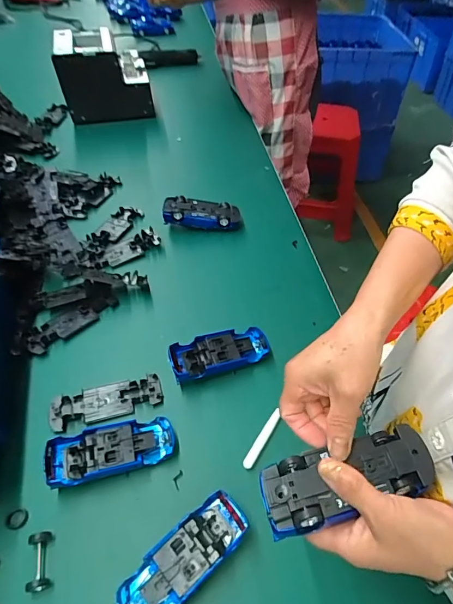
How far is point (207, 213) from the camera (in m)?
0.680
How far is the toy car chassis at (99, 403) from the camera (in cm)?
48.8
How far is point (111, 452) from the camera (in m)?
0.427
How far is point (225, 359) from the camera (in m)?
0.512
